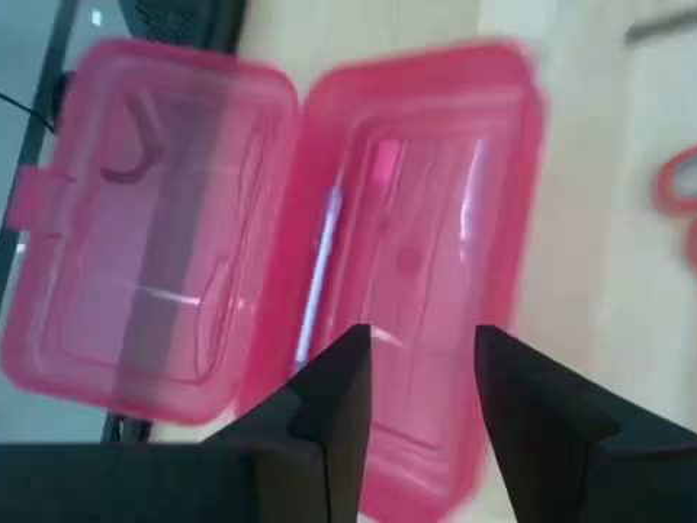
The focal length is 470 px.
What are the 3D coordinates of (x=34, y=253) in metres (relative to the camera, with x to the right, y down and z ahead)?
(-0.185, -0.005, 0.289)

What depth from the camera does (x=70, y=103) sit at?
11.63 inches

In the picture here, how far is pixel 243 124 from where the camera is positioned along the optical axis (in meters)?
0.306

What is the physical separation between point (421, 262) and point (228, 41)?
0.196 m

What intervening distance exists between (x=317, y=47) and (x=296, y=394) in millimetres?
290

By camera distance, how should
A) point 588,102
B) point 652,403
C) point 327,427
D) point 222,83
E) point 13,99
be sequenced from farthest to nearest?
1. point 13,99
2. point 222,83
3. point 588,102
4. point 652,403
5. point 327,427

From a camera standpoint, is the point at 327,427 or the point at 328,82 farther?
the point at 328,82

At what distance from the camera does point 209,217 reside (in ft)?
1.010

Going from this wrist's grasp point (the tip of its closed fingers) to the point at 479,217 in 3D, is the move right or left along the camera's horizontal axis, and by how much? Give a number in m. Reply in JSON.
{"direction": "right", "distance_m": 0.059}

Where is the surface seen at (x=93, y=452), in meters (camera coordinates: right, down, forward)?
(-0.019, 0.015, 0.037)

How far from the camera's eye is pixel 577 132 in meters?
0.264

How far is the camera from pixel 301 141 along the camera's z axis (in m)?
0.277

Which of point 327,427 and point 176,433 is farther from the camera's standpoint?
point 176,433

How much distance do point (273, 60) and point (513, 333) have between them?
23.4 cm

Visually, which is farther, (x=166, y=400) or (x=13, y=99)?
(x=13, y=99)

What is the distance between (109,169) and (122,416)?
153mm

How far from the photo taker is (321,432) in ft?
0.201

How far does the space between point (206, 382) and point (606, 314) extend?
0.231 m

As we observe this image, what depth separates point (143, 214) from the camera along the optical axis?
1.005 feet

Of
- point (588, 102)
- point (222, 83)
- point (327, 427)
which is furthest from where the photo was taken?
point (222, 83)

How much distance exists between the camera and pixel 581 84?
0.266 m

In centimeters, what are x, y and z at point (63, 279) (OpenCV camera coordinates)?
(-17.1, 1.1, 29.4)

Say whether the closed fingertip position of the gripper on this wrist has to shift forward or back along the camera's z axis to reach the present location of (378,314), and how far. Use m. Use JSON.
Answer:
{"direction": "forward", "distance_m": 0.167}

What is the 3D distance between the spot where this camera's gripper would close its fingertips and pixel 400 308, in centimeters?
16.7

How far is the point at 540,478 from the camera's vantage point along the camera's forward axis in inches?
2.77

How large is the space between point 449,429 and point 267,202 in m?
0.167

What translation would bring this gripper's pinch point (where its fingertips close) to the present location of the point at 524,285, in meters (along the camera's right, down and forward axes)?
(0.082, -0.006, 0.152)
